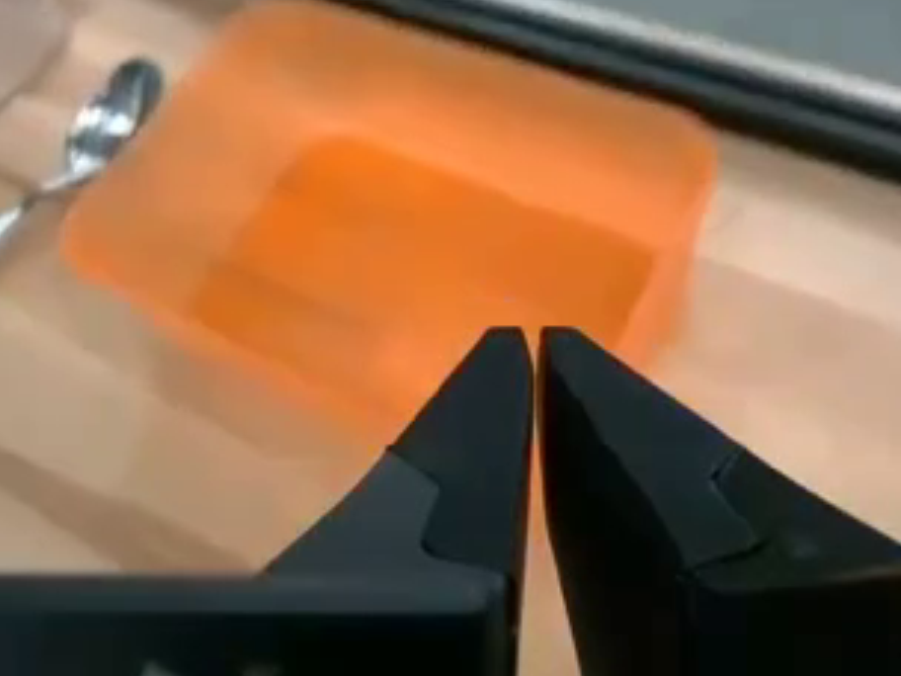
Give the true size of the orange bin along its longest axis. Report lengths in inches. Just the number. 8.3
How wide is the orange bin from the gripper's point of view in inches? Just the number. 5.3
